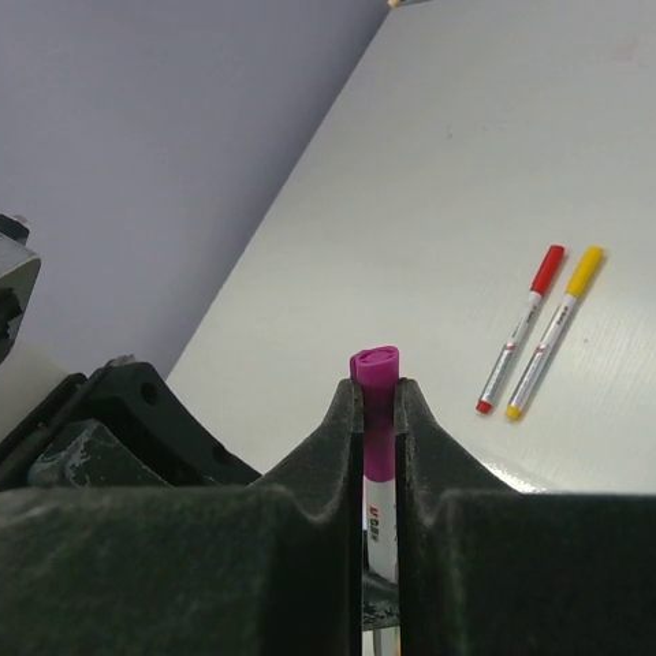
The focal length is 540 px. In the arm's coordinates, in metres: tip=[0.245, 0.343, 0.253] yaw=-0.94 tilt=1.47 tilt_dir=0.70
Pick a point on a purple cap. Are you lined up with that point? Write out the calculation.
Purple cap: at (376, 365)
Going straight down, the gripper lands at: (380, 392)
Gap right in the picture ≈ 0.007 m
Gap up in the picture ≈ 0.000 m
Picture right, in the arm's axes = (cos(yaw), sin(yaw)) = (cos(-0.94), sin(-0.94)) = (0.590, -0.808)
Picture up, in the arm's axes = (-sin(yaw), cos(yaw)) = (0.808, 0.590)
Move = gap right × picture right + gap up × picture up = 0.007 × (0.590, -0.808) + 0.000 × (0.808, 0.590) = (0.004, -0.006) m
Goal = tip + move = (0.245, 0.343) + (0.004, -0.006) = (0.249, 0.337) m
Length of the move = √(0.004² + (-0.006)²) = 0.007 m
Lined up (within 0.02 m)? 0.007 < 0.02, so yes
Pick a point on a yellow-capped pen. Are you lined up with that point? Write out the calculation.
Yellow-capped pen: at (556, 330)
Going straight down, the gripper lands at: (380, 392)
Gap right in the picture ≈ -0.002 m
Gap up in the picture ≈ 0.141 m
Picture right, in the arm's axes = (cos(yaw), sin(yaw)) = (cos(-0.94), sin(-0.94)) = (0.590, -0.808)
Picture up, in the arm's axes = (-sin(yaw), cos(yaw)) = (0.808, 0.590)
Move = gap right × picture right + gap up × picture up = -0.002 × (0.590, -0.808) + 0.141 × (0.808, 0.590) = (0.113, 0.085) m
Goal = tip + move = (0.245, 0.343) + (0.113, 0.085) = (0.358, 0.428) m
Length of the move = √(0.113² + 0.085²) = 0.141 m
Lined up (within 0.02 m)? 0.141 ≥ 0.02, so no
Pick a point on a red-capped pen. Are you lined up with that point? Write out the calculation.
Red-capped pen: at (521, 328)
Going straight down, the gripper lands at: (380, 392)
Gap right in the picture ≈ -0.028 m, ignoring height (the point only appears right of the landing spot because of the viewpoint)
Gap up in the picture ≈ 0.150 m
Picture right, in the arm's axes = (cos(yaw), sin(yaw)) = (cos(-0.94), sin(-0.94)) = (0.590, -0.808)
Picture up, in the arm's axes = (-sin(yaw), cos(yaw)) = (0.808, 0.590)
Move = gap right × picture right + gap up × picture up = -0.028 × (0.590, -0.808) + 0.150 × (0.808, 0.590) = (0.105, 0.111) m
Goal = tip + move = (0.245, 0.343) + (0.105, 0.111) = (0.350, 0.454) m
Length of the move = √(0.105² + 0.111²) = 0.153 m
Lined up (within 0.02 m)? 0.153 ≥ 0.02, so no
